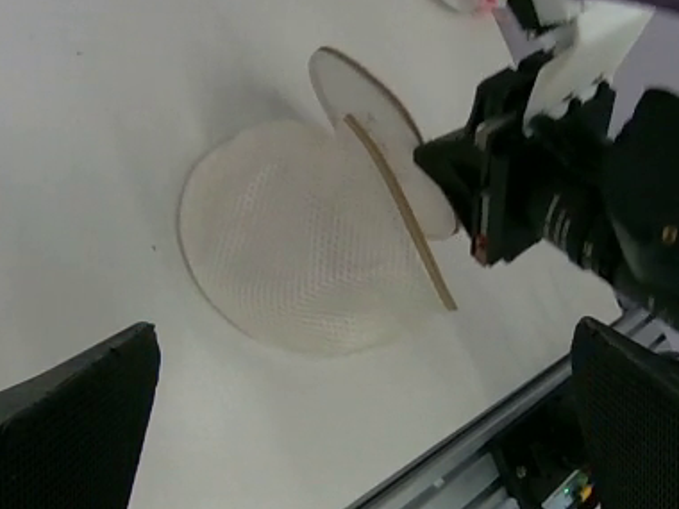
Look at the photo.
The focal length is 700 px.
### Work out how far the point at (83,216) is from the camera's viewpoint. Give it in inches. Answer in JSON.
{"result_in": 16.8}

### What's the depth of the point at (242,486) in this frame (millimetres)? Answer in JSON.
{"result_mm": 438}

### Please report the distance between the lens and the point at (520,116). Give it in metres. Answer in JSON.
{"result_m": 0.306}

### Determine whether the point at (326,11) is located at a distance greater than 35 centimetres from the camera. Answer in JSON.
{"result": true}

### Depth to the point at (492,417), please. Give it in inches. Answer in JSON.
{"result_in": 24.2}

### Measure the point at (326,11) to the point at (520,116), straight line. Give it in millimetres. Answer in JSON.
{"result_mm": 383}

